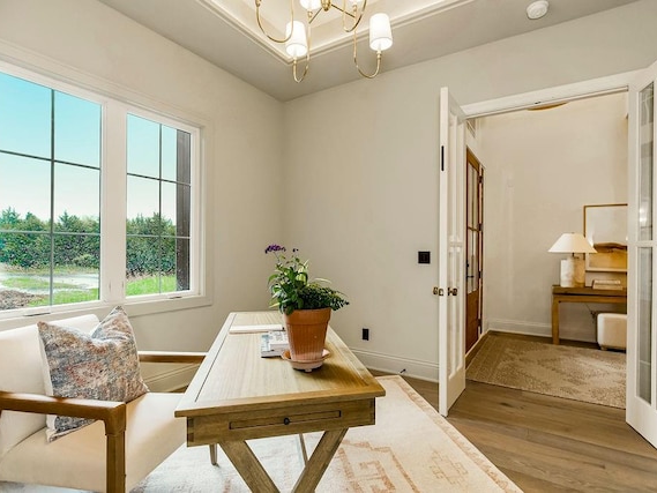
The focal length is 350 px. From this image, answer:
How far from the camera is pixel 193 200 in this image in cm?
311

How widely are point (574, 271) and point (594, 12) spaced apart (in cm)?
311

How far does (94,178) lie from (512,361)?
4073mm

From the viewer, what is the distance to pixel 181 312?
9.59 ft

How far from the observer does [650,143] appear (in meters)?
2.15

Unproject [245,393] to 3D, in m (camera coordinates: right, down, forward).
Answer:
(-0.27, 0.47, 1.14)

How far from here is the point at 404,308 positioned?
3225 millimetres

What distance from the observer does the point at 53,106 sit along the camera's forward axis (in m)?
2.27

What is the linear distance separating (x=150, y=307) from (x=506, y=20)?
3.36 meters

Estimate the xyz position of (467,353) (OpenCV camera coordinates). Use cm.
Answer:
(154, 119, 383)

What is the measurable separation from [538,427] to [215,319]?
8.65ft

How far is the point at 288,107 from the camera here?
157 inches

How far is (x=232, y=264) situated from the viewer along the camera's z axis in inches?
133

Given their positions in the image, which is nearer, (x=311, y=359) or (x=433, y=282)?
(x=311, y=359)

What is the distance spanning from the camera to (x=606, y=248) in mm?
4476

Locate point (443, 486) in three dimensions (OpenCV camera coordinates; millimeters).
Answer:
(560, 1159, 1676)

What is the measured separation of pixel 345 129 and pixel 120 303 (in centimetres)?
251

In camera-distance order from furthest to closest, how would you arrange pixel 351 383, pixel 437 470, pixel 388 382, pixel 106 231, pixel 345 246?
pixel 345 246 → pixel 388 382 → pixel 106 231 → pixel 437 470 → pixel 351 383

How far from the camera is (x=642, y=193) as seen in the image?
2.20 metres

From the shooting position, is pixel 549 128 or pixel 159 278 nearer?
pixel 159 278

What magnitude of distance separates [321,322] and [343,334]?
2.39 metres

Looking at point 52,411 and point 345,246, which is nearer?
point 52,411

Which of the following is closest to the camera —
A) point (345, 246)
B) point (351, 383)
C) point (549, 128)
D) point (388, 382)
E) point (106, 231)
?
point (351, 383)
